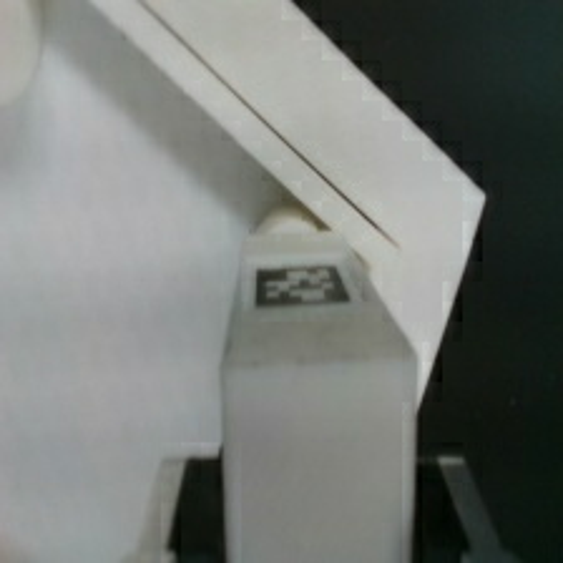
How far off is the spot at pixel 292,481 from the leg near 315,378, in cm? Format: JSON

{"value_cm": 1.0}

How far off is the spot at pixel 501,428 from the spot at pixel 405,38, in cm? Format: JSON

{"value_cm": 9.6}

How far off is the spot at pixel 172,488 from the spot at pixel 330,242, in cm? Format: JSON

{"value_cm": 6.5}

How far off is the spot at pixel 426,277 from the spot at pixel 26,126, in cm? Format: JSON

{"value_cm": 14.0}

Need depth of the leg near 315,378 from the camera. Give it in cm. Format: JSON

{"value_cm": 6.3}

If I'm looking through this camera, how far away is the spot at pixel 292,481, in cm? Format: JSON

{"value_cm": 6.4}

